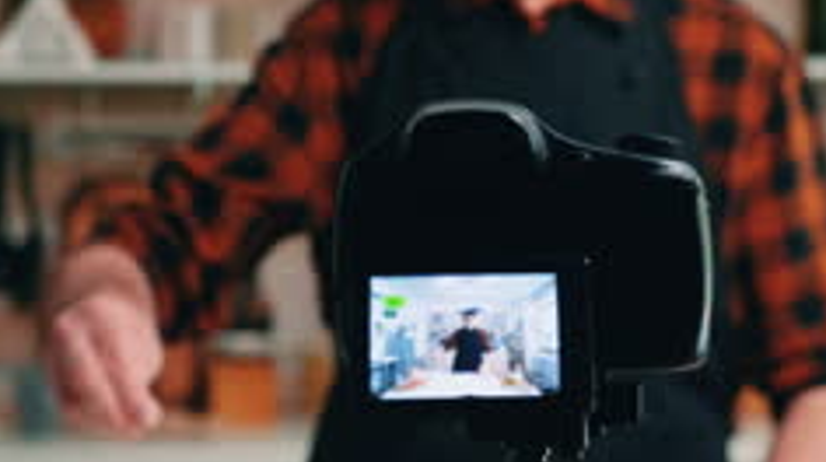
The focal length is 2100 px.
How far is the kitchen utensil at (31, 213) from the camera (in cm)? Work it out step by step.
Edges: (30, 124), (26, 310)
Real span ≈ 34.1 cm
Span in pixels = √((30 − 26)² + (310 − 124)²) = 186 px
Distance = focal length × real span ÷ span in pixels = 2100 × 34.1 ÷ 186 = 385.0 cm
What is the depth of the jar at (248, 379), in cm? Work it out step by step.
Edges: (243, 330), (243, 426)
Real span ≈ 16.6 cm
Span in pixels = 426 − 330 = 96 px
Distance = focal length × real span ÷ span in pixels = 2100 × 16.6 ÷ 96 = 363.1 cm
